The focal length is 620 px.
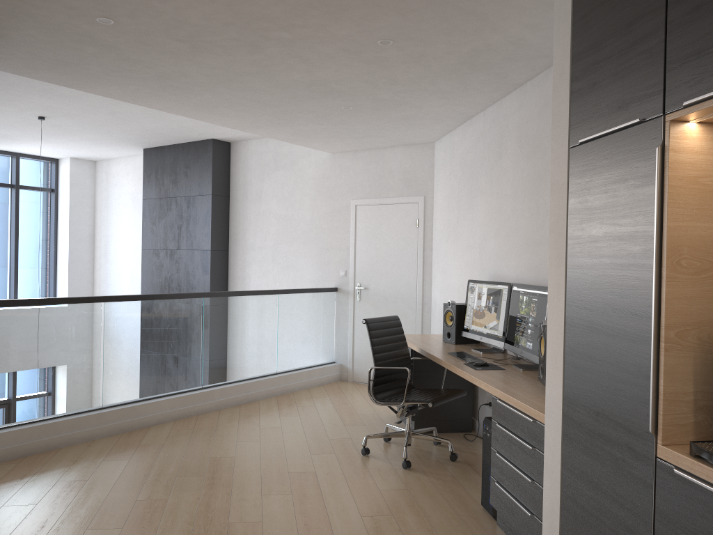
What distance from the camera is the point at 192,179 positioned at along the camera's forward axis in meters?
8.39

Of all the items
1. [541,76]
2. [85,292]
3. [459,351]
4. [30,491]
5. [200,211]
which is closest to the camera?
[30,491]

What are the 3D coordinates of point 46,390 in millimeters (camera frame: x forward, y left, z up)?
(4545, 2278, -905)

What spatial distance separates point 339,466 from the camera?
4.25m

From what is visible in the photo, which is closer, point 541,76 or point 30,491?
point 30,491

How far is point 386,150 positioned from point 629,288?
505 cm

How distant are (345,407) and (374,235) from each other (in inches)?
81.0

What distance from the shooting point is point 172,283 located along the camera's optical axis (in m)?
8.64

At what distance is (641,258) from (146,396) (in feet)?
14.2

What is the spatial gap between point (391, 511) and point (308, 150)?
505cm

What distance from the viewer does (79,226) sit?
10113 mm

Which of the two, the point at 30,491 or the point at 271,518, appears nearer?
the point at 271,518

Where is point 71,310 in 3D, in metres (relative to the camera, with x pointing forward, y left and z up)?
(4.68, 2.16, -0.32)

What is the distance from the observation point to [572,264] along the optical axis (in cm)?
251

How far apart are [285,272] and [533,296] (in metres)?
4.43

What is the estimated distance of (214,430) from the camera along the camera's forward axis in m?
5.09

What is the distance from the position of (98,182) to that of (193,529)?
832 cm

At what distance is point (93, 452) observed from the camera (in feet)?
14.6

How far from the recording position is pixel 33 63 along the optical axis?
416 centimetres

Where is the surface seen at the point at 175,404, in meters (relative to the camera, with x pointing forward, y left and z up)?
(5.38, 1.57, -1.19)

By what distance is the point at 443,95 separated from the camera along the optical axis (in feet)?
15.5

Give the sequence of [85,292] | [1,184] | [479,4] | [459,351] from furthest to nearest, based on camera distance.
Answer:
[85,292]
[1,184]
[459,351]
[479,4]
